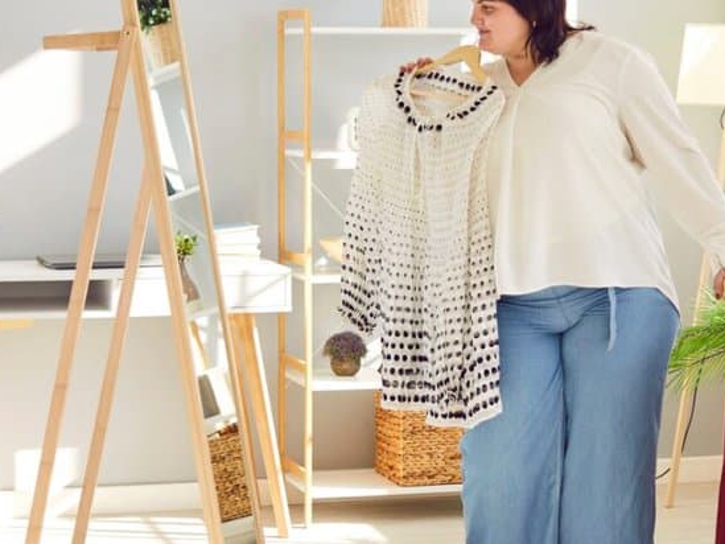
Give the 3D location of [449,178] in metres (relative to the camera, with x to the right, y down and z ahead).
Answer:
(0.17, -0.18, 3.08)

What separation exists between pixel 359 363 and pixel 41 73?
51.1 inches

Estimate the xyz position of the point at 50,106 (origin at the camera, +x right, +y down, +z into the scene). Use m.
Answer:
(-0.94, -0.50, 4.85)

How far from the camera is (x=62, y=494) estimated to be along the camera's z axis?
4882 mm

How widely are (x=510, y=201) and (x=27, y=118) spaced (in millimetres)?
2262

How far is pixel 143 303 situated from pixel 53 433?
4.75ft

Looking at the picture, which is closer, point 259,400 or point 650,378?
point 650,378

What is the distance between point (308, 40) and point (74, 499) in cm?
157

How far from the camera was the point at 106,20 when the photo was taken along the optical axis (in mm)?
4860

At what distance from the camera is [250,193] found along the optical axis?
195 inches

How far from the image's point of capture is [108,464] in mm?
4934

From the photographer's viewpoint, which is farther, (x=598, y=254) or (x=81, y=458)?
(x=81, y=458)

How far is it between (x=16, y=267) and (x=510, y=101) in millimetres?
1999

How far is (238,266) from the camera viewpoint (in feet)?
15.0

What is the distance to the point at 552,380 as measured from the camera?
305 cm

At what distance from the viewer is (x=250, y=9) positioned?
4928 mm

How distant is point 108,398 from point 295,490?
1962mm

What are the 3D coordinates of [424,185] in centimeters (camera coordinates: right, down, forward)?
(12, -17, 314)

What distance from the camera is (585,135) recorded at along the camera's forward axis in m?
2.96

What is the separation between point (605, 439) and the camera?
302 cm

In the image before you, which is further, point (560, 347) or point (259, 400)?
point (259, 400)
